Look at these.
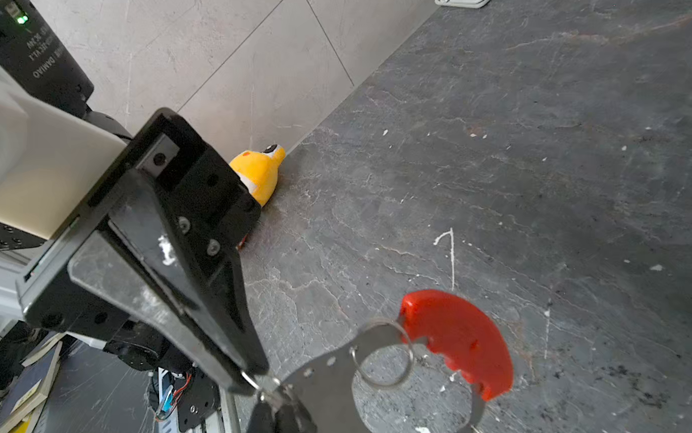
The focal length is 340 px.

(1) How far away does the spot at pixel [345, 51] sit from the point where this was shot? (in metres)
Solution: 0.698
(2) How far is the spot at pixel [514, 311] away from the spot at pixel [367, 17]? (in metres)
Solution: 0.571
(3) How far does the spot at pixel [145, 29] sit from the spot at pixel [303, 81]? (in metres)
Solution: 0.298
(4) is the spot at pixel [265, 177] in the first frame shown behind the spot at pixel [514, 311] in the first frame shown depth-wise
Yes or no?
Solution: yes
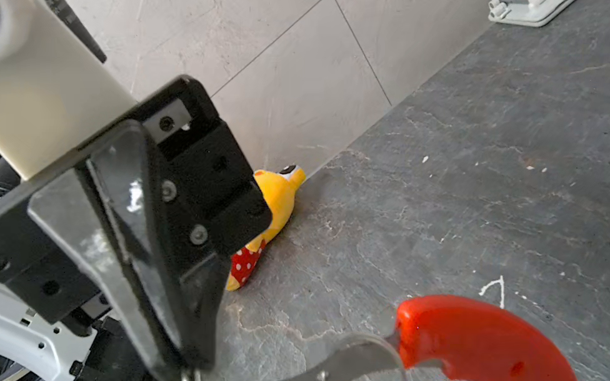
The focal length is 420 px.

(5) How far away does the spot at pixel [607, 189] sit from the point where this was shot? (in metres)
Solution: 0.392
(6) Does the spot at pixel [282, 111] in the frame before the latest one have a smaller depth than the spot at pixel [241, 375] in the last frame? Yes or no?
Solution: no
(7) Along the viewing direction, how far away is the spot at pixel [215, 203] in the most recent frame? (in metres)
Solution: 0.180
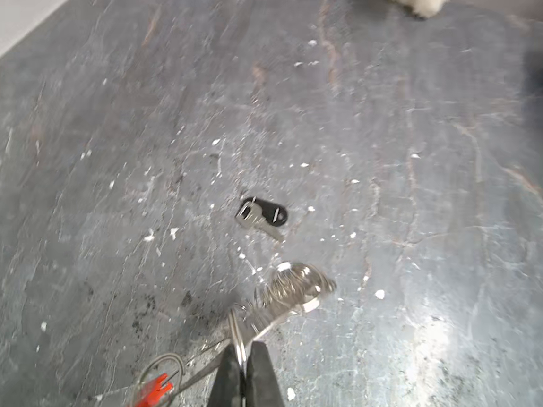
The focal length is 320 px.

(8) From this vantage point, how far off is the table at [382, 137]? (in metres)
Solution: 0.380
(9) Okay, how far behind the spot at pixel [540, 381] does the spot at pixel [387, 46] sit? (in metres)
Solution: 0.164
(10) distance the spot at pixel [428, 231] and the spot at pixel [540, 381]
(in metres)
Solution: 0.134
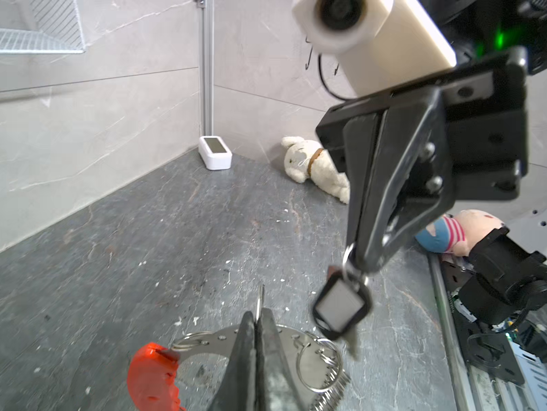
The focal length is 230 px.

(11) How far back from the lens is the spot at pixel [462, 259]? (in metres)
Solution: 0.533
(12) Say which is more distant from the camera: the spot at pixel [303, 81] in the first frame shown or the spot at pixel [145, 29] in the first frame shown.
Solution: spot at pixel [303, 81] in the first frame shown
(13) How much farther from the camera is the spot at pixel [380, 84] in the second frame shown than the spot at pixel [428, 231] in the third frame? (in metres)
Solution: 0.422
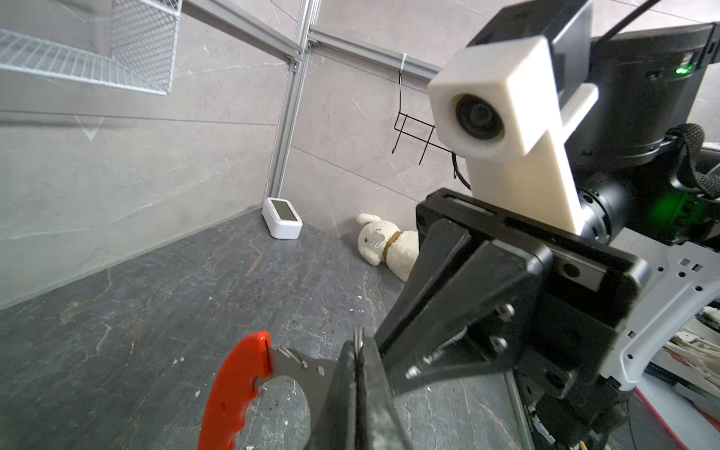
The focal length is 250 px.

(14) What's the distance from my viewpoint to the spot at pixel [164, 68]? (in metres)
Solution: 0.304
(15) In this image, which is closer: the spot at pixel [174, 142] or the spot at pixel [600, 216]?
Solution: spot at pixel [600, 216]
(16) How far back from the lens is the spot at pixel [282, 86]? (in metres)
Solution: 0.692
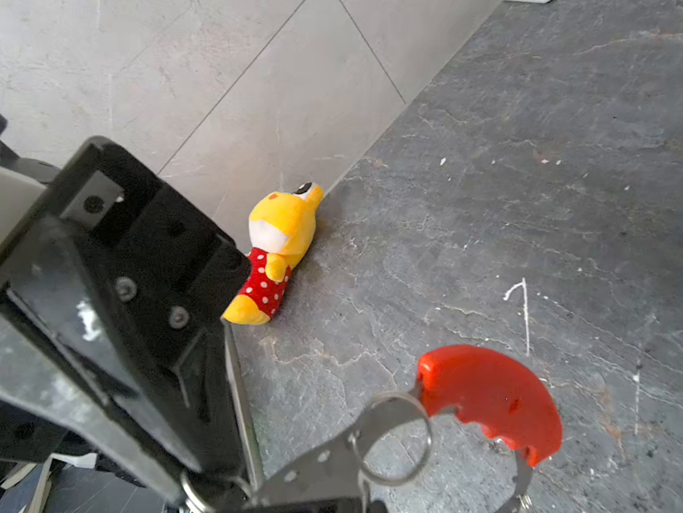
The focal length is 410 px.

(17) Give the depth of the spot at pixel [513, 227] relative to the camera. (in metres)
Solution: 0.398
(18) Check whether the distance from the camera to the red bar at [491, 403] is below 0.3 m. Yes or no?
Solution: yes
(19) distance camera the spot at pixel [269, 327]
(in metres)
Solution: 0.576
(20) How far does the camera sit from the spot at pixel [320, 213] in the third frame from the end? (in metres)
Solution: 0.591
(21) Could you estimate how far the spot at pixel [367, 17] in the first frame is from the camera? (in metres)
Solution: 0.687
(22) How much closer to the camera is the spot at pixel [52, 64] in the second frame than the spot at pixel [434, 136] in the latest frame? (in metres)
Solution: 0.413
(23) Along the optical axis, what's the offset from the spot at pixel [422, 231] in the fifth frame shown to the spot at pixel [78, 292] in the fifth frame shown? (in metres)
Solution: 0.209
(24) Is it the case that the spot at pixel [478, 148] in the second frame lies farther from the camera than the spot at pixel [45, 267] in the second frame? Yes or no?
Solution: yes
